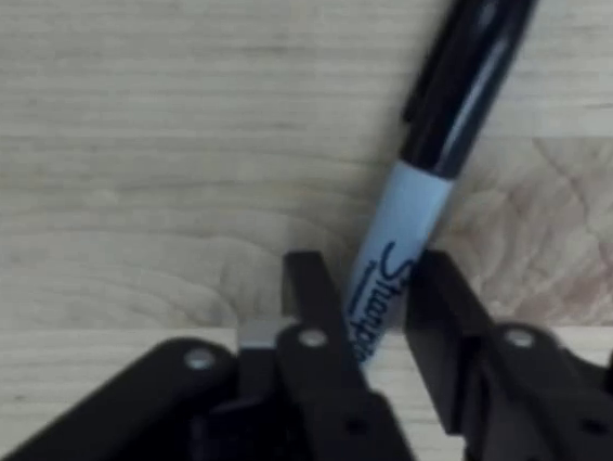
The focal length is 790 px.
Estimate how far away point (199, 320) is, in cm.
17.5
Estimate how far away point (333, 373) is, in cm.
11.7
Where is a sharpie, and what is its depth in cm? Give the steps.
Location: (482, 31)
Endpoints: (402, 114), (471, 146)
Apparent size = sqrt((471 - 402)**2 + (146 - 114)**2) = 76 px
Real size ~ 1.5 cm
Distance = focal length * real size / apparent size = 790 * 1.5 / 76 = 15.6 cm
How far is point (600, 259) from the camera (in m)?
0.17
